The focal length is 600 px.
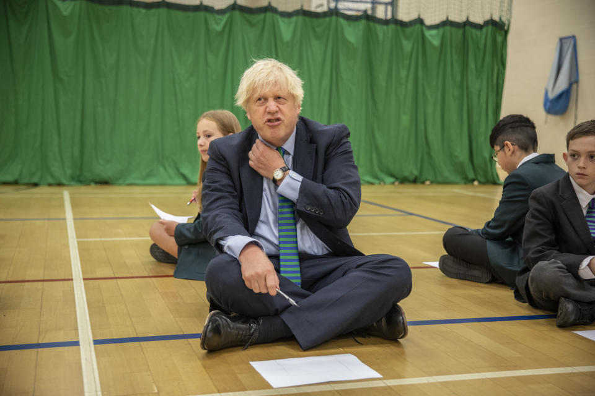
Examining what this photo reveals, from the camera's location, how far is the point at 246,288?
1.85 metres

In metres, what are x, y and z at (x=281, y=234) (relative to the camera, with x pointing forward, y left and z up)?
(2.01, 0.05, -0.12)

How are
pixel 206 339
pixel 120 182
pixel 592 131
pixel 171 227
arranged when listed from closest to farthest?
pixel 206 339 < pixel 592 131 < pixel 171 227 < pixel 120 182

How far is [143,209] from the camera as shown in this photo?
17.0ft

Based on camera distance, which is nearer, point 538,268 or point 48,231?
point 538,268

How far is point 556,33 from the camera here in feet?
25.2

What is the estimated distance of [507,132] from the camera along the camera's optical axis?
2838 mm

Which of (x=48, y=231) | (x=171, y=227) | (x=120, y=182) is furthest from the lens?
(x=120, y=182)

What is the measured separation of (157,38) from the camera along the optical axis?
23.3 feet

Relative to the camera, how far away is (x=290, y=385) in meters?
1.59

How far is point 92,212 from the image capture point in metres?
4.92

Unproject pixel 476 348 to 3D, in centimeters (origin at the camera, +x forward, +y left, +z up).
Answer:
(196, -59, -49)

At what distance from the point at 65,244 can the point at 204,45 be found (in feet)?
13.9

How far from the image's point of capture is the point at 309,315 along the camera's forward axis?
74.3 inches

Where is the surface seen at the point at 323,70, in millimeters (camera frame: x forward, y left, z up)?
(7762, -340, 1645)

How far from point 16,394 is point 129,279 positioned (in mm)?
1307

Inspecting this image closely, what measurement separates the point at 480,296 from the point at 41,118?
5.66 meters

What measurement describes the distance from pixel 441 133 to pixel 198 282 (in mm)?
6100

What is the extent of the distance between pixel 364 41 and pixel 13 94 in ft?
14.1

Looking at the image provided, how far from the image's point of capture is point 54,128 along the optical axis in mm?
6809

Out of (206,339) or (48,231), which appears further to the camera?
(48,231)

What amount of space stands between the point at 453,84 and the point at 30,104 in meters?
5.37
